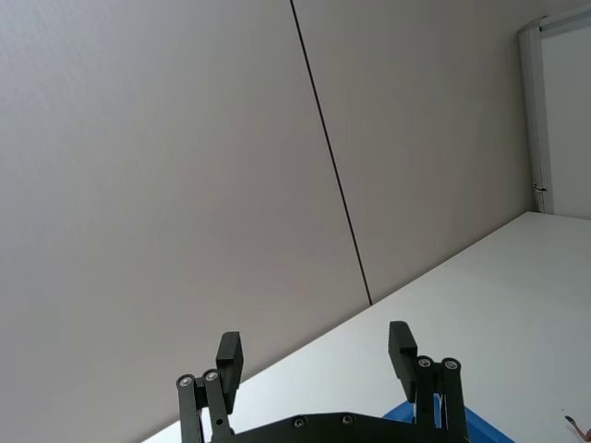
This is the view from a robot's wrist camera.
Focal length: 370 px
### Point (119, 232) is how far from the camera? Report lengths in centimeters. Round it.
The range from the camera to point (119, 232) is 42cm.

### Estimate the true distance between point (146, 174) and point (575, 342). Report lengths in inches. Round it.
The distance of point (146, 174) from point (575, 342) is about 21in.

